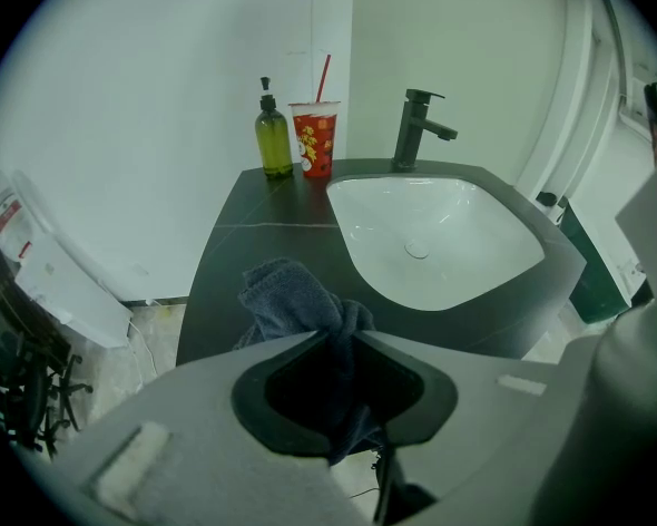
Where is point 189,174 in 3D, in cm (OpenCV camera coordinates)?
(-41.7, -25.5, 37.8)

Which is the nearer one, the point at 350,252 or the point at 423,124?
the point at 350,252

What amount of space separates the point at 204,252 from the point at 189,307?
0.243 ft

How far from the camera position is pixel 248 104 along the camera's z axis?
0.286 metres

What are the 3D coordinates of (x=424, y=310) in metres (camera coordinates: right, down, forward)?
(0.082, 0.042, 0.130)

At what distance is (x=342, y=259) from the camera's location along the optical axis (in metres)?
0.177

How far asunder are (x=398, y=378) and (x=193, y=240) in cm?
76.6

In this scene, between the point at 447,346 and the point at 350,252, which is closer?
the point at 447,346

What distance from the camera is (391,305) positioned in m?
0.136

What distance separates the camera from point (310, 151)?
0.862 ft

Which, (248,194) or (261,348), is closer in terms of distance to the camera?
(261,348)

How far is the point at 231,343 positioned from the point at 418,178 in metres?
0.429

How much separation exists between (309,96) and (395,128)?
0.381 metres

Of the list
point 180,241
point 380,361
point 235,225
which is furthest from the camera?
point 180,241

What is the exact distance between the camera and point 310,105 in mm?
201

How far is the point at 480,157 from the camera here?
62.3 cm

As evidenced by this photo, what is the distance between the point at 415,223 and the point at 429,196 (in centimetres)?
7.3

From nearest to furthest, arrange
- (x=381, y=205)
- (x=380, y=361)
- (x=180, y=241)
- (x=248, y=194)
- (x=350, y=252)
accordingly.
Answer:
(x=380, y=361) → (x=350, y=252) → (x=248, y=194) → (x=381, y=205) → (x=180, y=241)

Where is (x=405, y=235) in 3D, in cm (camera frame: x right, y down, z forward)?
(17.9, -6.2, 36.1)

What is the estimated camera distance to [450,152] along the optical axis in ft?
1.946

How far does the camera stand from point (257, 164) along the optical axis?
0.414 m

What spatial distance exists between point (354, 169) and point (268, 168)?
0.176 m

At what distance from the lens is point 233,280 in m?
0.159
